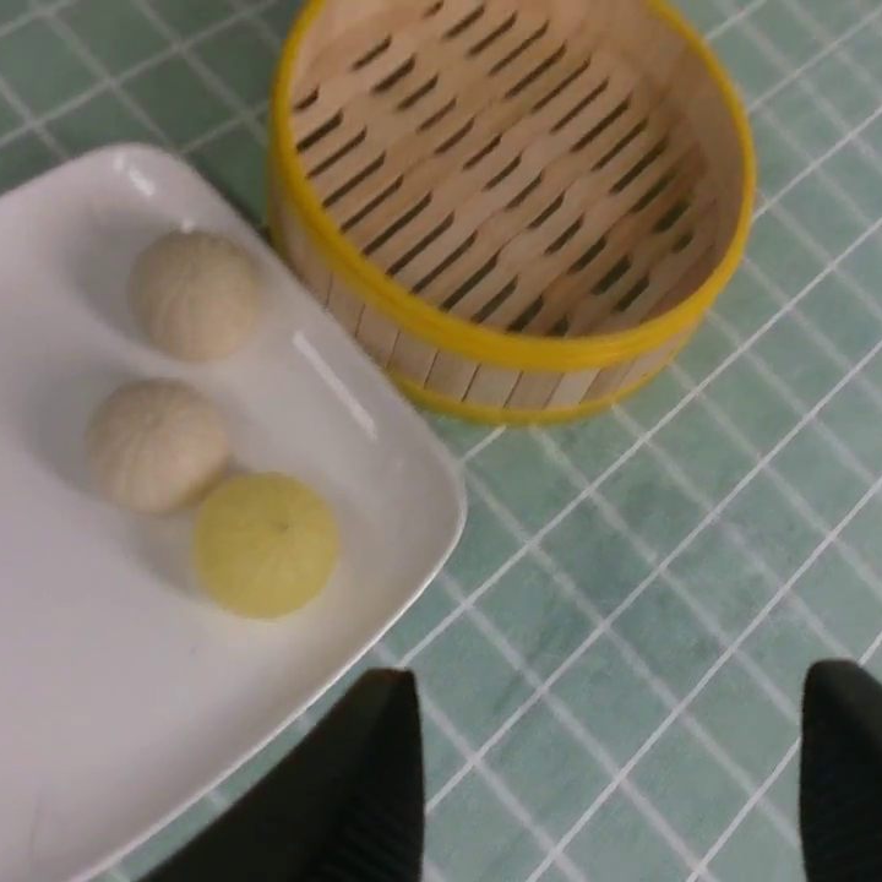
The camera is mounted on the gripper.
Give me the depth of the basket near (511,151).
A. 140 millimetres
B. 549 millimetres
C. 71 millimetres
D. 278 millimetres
B. 549 millimetres
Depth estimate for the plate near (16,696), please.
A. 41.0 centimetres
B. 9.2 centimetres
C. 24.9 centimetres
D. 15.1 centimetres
A. 41.0 centimetres
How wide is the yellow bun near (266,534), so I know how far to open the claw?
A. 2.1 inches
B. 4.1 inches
A. 2.1 inches
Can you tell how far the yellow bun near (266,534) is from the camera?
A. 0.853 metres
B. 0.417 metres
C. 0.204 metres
B. 0.417 metres
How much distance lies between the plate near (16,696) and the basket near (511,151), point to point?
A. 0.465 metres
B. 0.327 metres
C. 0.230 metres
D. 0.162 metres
B. 0.327 metres
